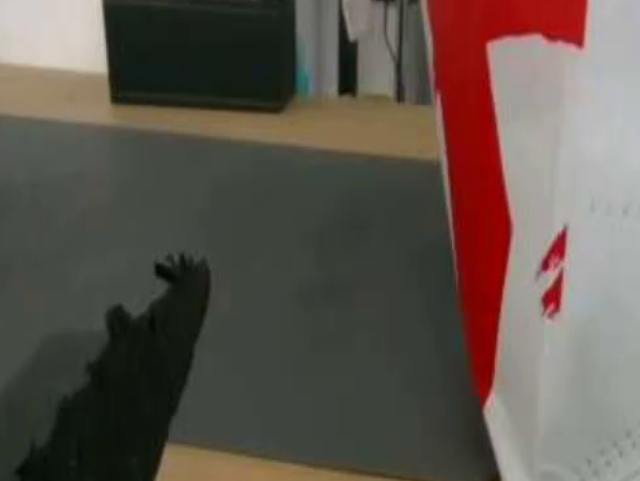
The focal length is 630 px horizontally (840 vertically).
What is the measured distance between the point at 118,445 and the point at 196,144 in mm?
529

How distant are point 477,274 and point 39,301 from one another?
10.38 inches

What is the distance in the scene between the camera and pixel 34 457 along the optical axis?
3.25 inches

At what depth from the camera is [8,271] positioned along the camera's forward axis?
1.327 ft

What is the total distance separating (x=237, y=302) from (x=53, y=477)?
0.268m

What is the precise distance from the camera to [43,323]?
35.6 centimetres

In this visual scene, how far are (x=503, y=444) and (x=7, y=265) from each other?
12.75 inches

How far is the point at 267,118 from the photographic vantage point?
748 mm

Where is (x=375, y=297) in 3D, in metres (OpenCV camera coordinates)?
(0.032, 0.024, 0.353)

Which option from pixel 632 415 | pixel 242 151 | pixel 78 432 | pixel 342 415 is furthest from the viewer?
pixel 242 151

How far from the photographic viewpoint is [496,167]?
0.646ft

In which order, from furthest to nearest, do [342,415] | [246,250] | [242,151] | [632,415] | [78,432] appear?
1. [242,151]
2. [246,250]
3. [342,415]
4. [632,415]
5. [78,432]

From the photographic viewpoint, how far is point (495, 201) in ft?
0.653

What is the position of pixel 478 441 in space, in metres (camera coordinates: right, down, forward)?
(0.063, 0.060, 0.241)

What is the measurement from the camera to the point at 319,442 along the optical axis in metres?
0.249

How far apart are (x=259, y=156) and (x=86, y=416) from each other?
1.622ft

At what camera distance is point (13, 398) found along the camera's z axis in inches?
3.59

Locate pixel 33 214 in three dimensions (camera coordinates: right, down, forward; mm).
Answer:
(-199, -13, 480)

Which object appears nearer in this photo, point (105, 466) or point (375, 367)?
point (105, 466)

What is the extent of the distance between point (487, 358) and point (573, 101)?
0.244 feet

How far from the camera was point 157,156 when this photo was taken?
0.584 meters

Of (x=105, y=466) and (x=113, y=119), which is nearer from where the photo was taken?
(x=105, y=466)
